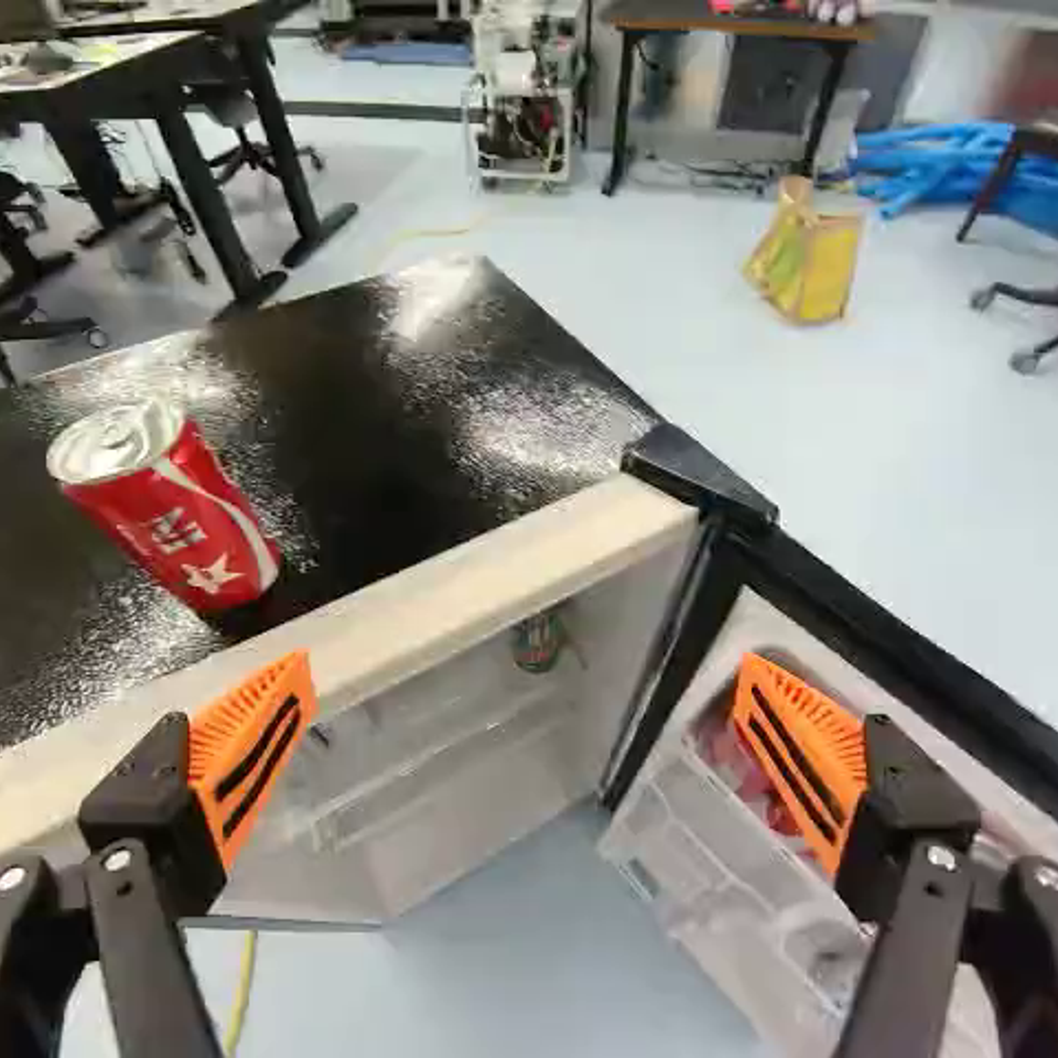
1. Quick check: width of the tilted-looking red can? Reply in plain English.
The tilted-looking red can: about 2.4 in.
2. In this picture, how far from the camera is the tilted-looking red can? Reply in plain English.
Roughly 10.1 in.
